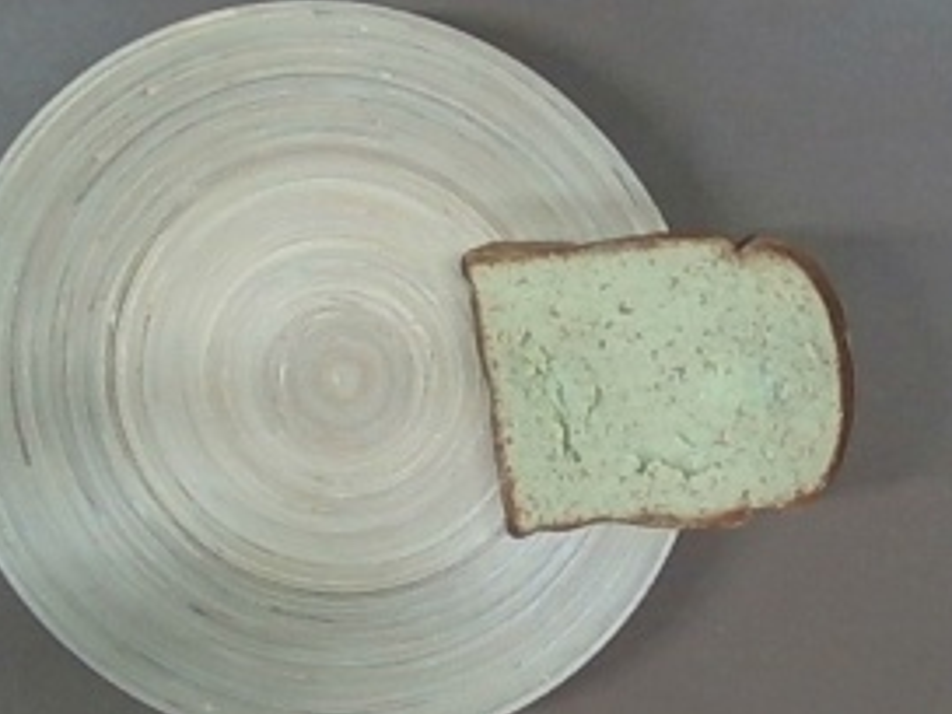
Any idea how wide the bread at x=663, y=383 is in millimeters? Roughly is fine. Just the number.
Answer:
138
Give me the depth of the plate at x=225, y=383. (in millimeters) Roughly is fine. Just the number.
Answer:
560
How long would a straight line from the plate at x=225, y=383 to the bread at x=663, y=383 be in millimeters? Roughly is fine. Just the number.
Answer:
187
